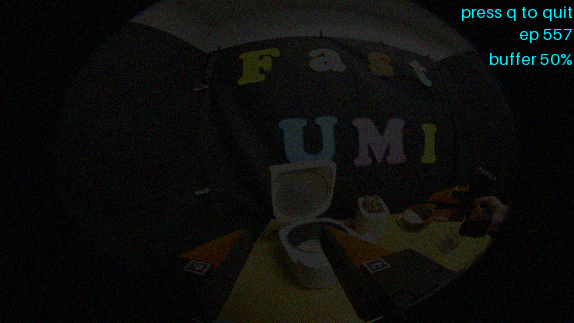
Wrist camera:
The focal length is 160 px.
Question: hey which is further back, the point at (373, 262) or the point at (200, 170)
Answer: The point at (200, 170) sits farther back.

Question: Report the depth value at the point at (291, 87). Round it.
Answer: It's roughly 82 cm from the lens.

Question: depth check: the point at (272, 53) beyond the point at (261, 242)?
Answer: Yes.

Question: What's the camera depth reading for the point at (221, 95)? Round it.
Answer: Its depth is about 85 cm.

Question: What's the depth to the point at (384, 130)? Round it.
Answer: It's 76 cm away.

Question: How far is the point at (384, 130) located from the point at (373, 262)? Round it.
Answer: Just about 90 cm.

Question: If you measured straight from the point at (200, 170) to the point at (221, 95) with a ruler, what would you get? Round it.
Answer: approx 55 cm

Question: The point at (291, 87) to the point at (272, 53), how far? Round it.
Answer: They're about 34 cm apart.

